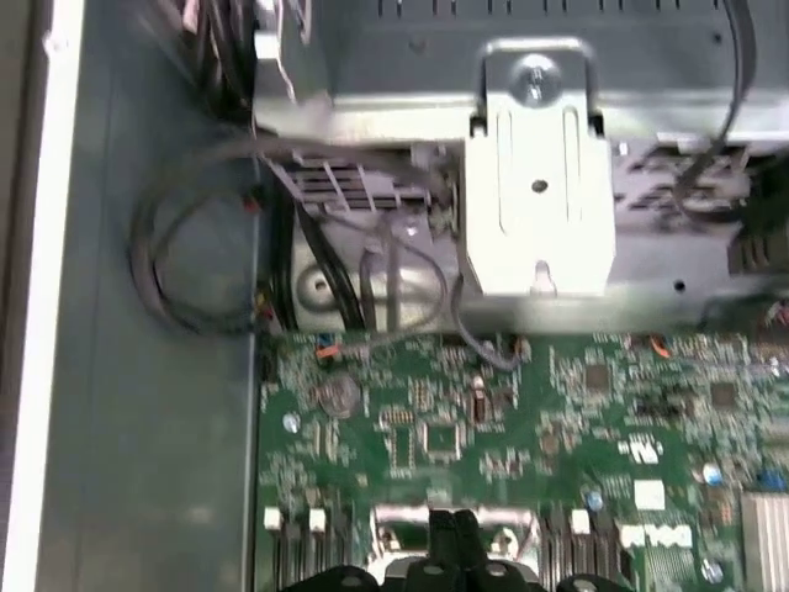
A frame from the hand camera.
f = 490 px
How far off is the metal bracket at pixel (538, 233) from whoever took this picture, in cm? Answer in a sentence. -> From the viewpoint of this photo, the metal bracket at pixel (538, 233) is 15.5 centimeters away.
Longest visible extent of the metal bracket at pixel (538, 233), in cm? Answer in a sentence. -> The span of the metal bracket at pixel (538, 233) along its longest direction is 8.3 centimeters.
The metal bracket at pixel (538, 233) width, in cm? Answer in a sentence. -> The real-world width of the metal bracket at pixel (538, 233) is close to 4.7 centimeters.
What is the distance between the camera and the green motherboard, in cm? Answer in a sentence. -> The camera's distance to the green motherboard comes out to 23.2 centimeters.
